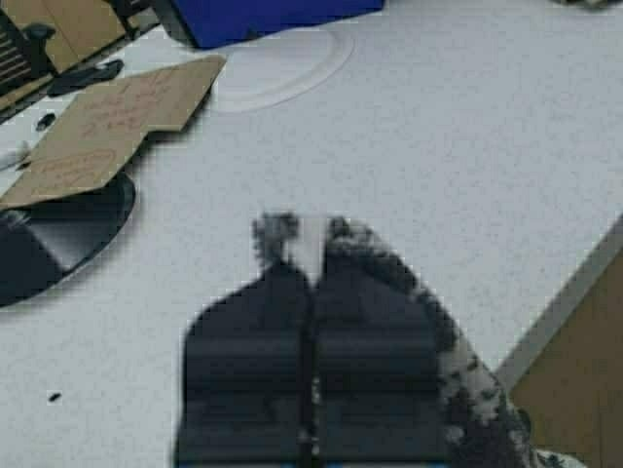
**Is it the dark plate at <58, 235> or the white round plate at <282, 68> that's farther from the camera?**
The white round plate.

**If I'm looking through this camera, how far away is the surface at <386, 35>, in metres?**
I'd say 0.785 m.

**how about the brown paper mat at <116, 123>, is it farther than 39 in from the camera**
Nope

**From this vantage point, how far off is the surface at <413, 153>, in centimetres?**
It's 56.7 cm away.

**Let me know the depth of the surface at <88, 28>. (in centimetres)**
383.1 cm or so.

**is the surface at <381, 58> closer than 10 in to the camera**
Nope

